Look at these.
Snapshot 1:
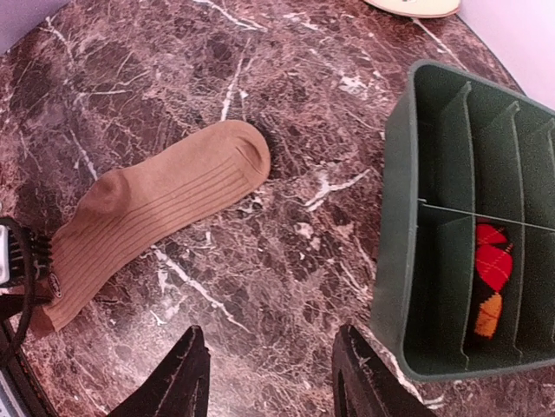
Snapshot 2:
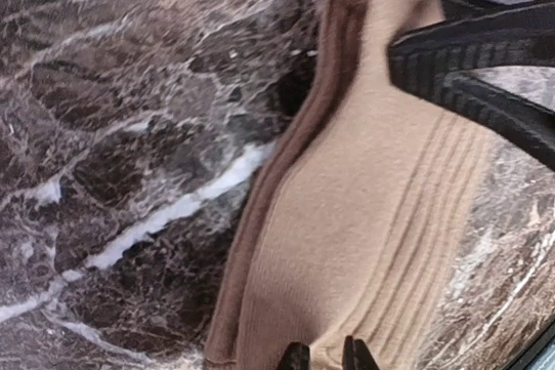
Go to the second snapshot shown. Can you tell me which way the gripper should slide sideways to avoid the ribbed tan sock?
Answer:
left
